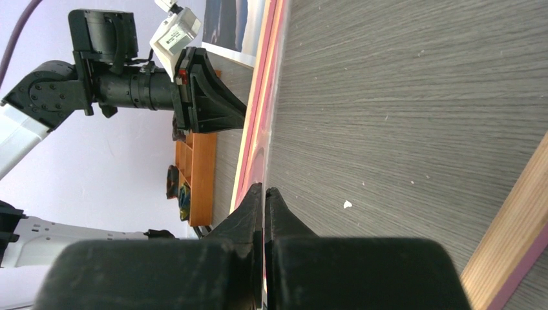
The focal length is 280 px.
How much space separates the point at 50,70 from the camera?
32.9cm

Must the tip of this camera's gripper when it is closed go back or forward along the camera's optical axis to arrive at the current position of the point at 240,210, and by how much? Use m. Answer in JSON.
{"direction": "back", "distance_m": 0.045}

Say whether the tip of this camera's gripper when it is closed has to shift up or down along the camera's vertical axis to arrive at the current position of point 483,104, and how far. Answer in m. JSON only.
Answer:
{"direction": "up", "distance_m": 0.047}

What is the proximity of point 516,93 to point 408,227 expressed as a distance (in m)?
0.100

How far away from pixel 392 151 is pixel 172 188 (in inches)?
26.64

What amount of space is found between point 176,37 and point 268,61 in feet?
0.381

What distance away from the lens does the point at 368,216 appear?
223 mm

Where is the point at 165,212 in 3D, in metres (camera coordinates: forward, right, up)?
(0.842, -0.319, -0.162)

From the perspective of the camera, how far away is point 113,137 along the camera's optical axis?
0.742 m

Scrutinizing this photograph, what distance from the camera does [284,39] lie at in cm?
34.6

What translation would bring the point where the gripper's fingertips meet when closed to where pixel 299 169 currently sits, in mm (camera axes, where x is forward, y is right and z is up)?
(165, 35, 6)

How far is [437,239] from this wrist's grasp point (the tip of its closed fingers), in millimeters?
114

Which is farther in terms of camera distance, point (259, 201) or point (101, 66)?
point (101, 66)

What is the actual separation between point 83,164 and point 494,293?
83.9 centimetres

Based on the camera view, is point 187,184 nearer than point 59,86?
No

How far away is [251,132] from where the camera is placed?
395mm

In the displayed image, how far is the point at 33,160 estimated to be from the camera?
0.673 metres

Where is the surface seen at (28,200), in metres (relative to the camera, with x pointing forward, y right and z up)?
(0.684, -0.599, -0.104)

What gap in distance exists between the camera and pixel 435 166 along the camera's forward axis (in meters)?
0.174

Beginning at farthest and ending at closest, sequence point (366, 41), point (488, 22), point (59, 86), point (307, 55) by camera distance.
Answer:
point (59, 86), point (307, 55), point (366, 41), point (488, 22)

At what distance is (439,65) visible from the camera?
17.2 cm

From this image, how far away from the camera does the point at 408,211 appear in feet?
0.623

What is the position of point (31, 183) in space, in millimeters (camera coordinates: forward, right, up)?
(681, -588, -62)

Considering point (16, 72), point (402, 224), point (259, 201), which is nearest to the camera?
point (259, 201)

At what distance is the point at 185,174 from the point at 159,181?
0.650 ft

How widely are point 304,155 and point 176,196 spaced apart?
55.6 cm

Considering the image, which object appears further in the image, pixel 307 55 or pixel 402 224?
pixel 307 55
